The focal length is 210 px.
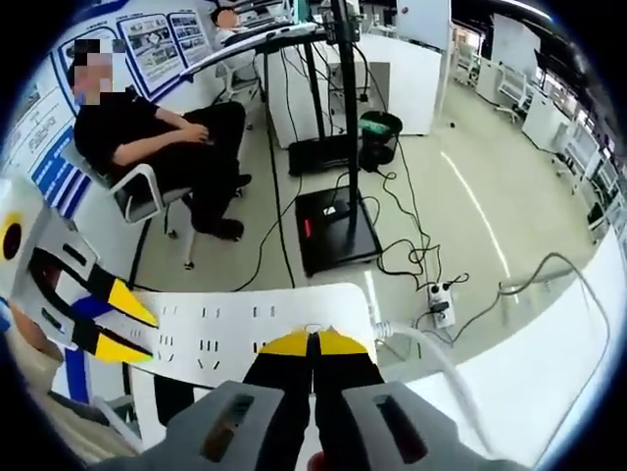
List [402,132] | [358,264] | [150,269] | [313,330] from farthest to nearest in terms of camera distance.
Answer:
[402,132], [150,269], [358,264], [313,330]

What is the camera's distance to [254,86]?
4.578 ft

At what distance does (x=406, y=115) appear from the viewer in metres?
1.212

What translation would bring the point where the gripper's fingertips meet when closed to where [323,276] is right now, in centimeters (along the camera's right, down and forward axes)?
(3.9, 11.6, 81.2)

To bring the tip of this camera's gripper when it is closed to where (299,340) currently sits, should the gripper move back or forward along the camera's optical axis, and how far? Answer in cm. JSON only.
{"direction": "back", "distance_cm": 2.9}

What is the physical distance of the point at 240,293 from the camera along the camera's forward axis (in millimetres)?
140

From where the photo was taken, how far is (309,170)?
4.191 feet

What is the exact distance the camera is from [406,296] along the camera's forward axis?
2.696ft

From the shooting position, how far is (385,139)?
3.446 ft

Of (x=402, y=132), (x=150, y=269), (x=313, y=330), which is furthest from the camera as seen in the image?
(x=402, y=132)

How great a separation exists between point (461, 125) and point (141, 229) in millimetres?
3099

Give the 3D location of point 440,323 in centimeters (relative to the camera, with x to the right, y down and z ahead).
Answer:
(54.8, 36.3, 71.1)

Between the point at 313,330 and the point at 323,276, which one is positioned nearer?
the point at 313,330

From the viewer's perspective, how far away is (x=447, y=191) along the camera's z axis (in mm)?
1064

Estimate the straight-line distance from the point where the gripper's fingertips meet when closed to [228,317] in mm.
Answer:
71

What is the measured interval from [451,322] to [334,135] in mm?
1361

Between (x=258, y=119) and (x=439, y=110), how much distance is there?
177.0 centimetres

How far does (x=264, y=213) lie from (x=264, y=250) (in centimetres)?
24.0

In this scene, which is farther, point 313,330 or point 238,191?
point 238,191

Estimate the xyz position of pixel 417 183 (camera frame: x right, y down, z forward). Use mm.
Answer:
(644, -337, 1121)

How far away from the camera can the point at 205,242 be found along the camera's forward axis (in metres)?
1.117

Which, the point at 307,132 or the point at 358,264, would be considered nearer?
the point at 358,264

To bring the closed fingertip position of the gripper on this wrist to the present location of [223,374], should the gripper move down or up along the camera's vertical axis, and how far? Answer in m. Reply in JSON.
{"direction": "down", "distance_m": 0.035}

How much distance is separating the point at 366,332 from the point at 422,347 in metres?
0.818

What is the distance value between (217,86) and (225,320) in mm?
3917

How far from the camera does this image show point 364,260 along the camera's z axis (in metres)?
0.898

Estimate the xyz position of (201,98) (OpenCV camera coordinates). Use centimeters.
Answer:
(-160.5, -201.8, 213.6)
